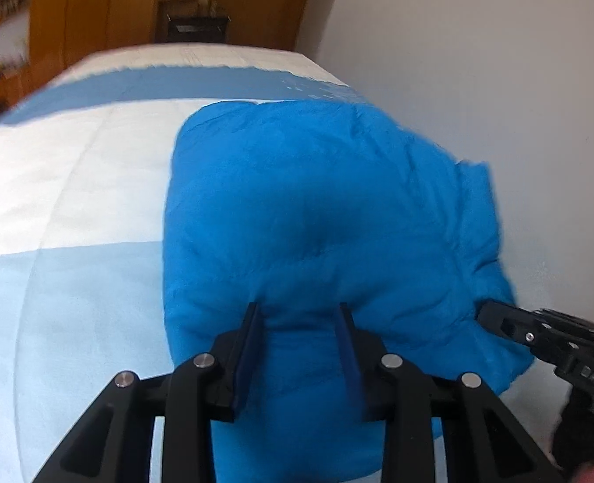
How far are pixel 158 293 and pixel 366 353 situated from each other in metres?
0.150

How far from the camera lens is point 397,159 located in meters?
0.165

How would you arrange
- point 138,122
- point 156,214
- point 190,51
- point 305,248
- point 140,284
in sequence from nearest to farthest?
point 305,248 < point 140,284 < point 156,214 < point 138,122 < point 190,51

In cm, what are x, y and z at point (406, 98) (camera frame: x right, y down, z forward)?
(58.0, -75.5, 118.1)

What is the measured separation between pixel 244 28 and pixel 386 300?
289.2cm

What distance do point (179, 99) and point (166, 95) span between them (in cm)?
3.9

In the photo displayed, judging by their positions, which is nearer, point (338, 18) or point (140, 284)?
point (140, 284)

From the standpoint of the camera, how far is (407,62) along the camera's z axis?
1.102 metres

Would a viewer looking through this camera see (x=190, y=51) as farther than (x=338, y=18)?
No

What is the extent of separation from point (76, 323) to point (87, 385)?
45 millimetres

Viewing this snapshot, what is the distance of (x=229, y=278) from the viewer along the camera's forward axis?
11.9cm

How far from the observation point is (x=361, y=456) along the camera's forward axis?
3.11 inches

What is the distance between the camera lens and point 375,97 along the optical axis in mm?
1409

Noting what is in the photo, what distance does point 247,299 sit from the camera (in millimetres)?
115

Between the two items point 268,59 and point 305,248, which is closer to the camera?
point 305,248

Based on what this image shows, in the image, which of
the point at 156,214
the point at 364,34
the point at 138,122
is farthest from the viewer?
the point at 364,34

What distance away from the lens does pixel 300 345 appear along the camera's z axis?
0.107 meters

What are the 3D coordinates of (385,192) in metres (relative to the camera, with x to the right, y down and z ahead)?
(0.052, -0.029, 0.149)

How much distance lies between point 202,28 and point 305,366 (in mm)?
2007

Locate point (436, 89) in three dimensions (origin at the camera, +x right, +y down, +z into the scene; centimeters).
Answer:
(66.1, -72.1, 98.4)

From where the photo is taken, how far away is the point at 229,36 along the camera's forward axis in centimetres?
200.3

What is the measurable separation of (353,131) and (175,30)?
190.3cm

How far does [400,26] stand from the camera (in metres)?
1.053
